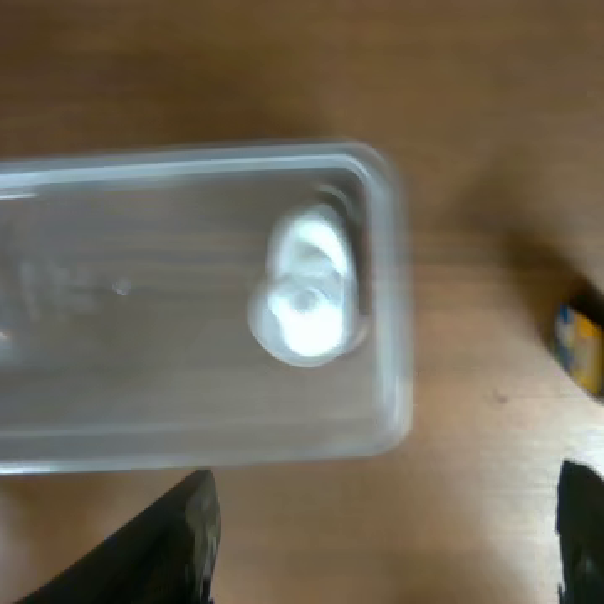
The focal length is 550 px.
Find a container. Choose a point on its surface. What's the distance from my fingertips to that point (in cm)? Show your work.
Where the fingertips would meet: pixel (366, 500), depth ≈ 9.5 cm
Container: pixel (49, 351), depth ≈ 33.5 cm
Forward = object depth - fingertip depth = 33.5 - 9.5 = 24.0 cm
Right of the fingertips ≈ -19.7 cm
Down from the fingertips ≈ -0.3 cm
Total distance = √(forward² + right² + down²) = √(24.0² + (-19.7)² + (-0.3)²) = 31.1 cm
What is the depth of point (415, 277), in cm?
32.4
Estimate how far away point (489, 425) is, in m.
0.346
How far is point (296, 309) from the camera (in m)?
0.204
